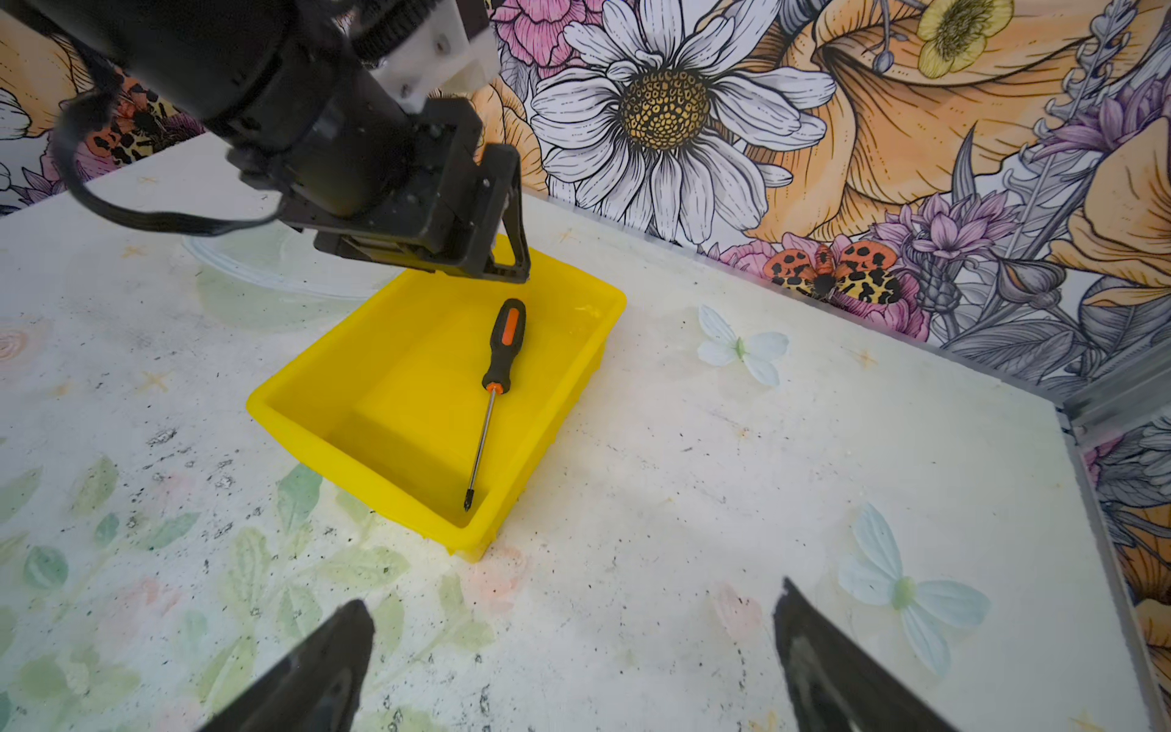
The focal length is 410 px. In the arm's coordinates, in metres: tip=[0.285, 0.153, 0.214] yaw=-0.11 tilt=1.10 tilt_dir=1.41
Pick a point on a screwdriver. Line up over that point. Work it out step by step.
Screwdriver: pixel (504, 342)
Spot straight below the gripper: (540, 674)
Error right in the image ≈ -0.044 m
Error up in the image ≈ 0.237 m
Image right, in the arm's axes = (cos(yaw), sin(yaw)) = (cos(-0.11), sin(-0.11)) = (0.994, -0.110)
Image up, in the arm's axes = (-sin(yaw), cos(yaw)) = (0.110, 0.994)
Move = error right × image right + error up × image up = -0.044 × (0.994, -0.110) + 0.237 × (0.110, 0.994) = (-0.018, 0.240) m
New position = tip + move = (0.285, 0.153) + (-0.018, 0.240) = (0.267, 0.393) m
Length of the move = √((-0.018)² + 0.240²) = 0.241 m
Lined up before the move (within 0.02 m)? 0.241 ≥ 0.02, so no
